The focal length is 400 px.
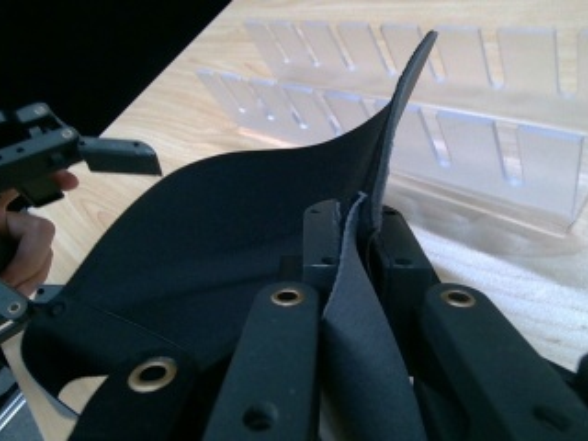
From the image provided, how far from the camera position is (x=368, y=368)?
7.0 centimetres

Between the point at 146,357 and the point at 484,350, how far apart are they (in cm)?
5.5

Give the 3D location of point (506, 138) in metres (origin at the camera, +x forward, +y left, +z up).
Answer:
(0.178, -0.098, 0.038)

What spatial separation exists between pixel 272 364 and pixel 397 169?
0.737 feet

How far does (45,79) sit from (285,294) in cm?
77.8

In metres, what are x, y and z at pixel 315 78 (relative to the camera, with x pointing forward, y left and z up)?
(0.357, -0.019, 0.128)

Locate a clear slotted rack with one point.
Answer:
[480,101]

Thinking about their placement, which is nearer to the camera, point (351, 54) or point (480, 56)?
point (480, 56)

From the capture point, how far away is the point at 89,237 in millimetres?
398

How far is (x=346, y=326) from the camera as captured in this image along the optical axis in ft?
0.250

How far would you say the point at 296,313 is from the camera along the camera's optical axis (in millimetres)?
73

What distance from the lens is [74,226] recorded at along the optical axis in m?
0.422

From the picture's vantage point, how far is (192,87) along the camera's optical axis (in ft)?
1.586

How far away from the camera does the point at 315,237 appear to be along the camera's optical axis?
102 millimetres

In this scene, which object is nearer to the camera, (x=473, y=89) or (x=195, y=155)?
(x=473, y=89)

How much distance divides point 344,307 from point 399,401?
0.020m

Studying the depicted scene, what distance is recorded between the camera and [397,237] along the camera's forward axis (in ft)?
0.327

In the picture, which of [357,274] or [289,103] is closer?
[357,274]
